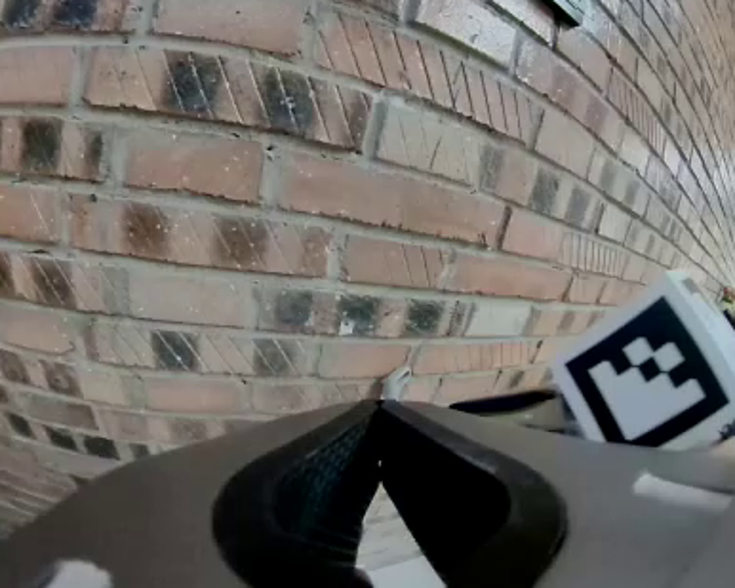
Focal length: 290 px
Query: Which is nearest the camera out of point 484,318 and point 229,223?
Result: point 229,223
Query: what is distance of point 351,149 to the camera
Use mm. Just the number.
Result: 220
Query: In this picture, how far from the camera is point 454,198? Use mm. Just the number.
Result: 269
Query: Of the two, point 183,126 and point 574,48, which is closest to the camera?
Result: point 183,126
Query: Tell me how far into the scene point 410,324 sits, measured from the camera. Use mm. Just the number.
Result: 325
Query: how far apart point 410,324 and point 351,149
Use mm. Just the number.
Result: 197
